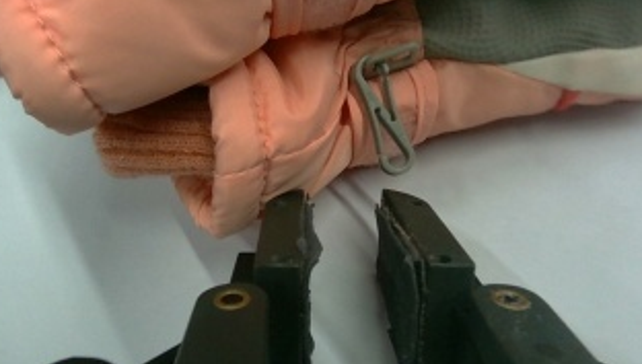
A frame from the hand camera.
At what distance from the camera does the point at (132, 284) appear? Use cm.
Around 12.7 cm.

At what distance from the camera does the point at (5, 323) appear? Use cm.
Around 12.3 cm.

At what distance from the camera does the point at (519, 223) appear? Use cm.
Around 12.9 cm.

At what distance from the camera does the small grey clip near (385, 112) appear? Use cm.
Around 12.3 cm.

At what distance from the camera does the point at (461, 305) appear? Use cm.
Around 7.3 cm.

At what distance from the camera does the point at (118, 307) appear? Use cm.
Around 12.3 cm.

